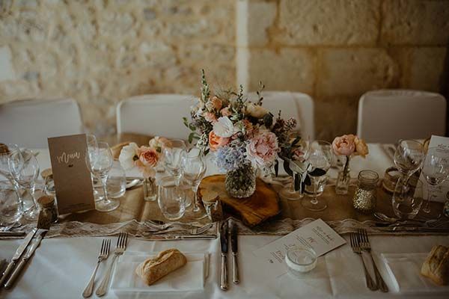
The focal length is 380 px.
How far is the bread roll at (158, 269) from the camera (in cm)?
99.4
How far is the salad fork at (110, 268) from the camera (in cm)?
107.4
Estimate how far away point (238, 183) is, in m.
1.298
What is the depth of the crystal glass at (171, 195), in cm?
125.6
